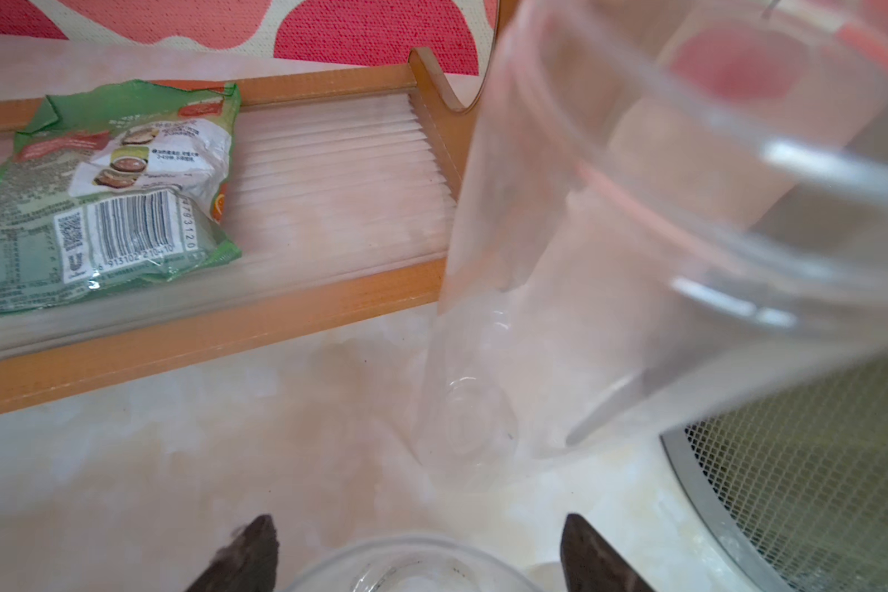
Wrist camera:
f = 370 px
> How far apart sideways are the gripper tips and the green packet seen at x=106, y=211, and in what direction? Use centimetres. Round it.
Estimate: 14 centimetres to the left.
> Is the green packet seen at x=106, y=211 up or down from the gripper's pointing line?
Move the gripper up.
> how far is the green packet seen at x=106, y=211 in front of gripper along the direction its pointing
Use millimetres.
About 109 millimetres.
